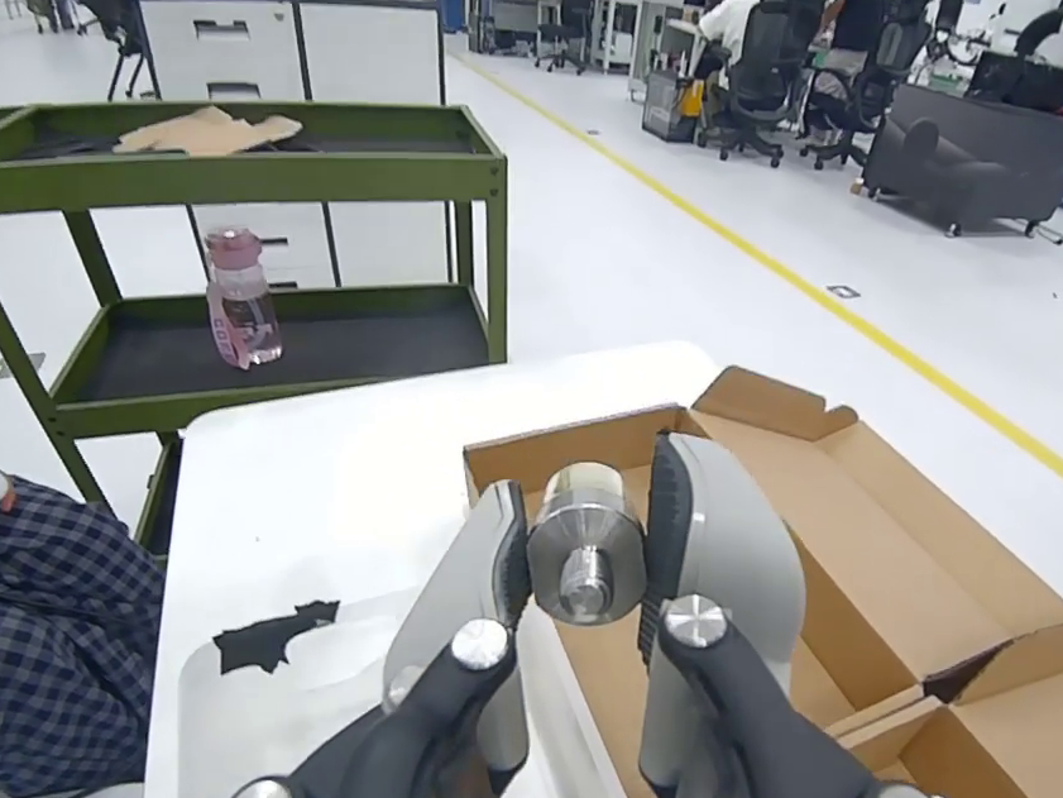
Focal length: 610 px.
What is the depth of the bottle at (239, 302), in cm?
93.7
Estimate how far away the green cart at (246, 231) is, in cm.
87.6
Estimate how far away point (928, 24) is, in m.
3.346
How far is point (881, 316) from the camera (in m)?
2.252
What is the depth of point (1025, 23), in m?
2.728
